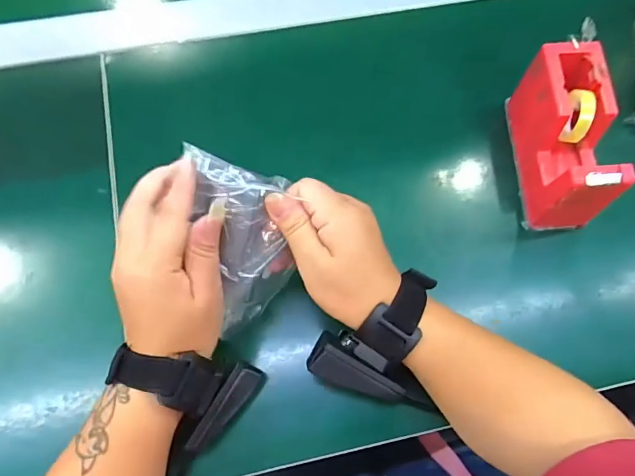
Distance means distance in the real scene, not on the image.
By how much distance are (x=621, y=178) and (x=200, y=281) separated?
302 millimetres

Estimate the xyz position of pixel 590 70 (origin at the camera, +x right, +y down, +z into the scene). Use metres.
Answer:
(0.216, -0.130, 0.340)

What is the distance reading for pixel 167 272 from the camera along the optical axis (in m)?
0.25

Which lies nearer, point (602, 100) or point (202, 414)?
point (202, 414)

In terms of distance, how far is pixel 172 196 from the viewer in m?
0.27

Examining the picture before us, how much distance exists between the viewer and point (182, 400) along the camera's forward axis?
261 millimetres

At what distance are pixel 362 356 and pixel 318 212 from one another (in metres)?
0.10

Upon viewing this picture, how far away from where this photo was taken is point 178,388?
259mm

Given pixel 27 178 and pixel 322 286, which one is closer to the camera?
pixel 322 286

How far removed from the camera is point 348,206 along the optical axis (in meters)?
0.26

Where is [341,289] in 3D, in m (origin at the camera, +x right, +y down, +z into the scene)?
(0.015, 0.033, 0.263)

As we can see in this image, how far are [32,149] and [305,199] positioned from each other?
1.048 ft

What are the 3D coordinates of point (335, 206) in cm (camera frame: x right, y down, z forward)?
(1.2, -1.7, 26.1)

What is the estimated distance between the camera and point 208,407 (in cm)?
29.7

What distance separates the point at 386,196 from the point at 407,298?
17.49 inches

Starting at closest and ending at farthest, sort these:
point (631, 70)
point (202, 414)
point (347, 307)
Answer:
point (347, 307)
point (202, 414)
point (631, 70)

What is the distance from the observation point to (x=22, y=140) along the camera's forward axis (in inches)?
17.19

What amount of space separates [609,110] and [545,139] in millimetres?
48

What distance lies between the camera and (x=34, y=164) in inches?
17.74

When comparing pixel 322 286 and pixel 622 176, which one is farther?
pixel 622 176

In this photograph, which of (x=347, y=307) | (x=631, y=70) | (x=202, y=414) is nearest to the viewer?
(x=347, y=307)

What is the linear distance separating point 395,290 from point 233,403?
0.14 metres

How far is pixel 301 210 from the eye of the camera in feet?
0.88
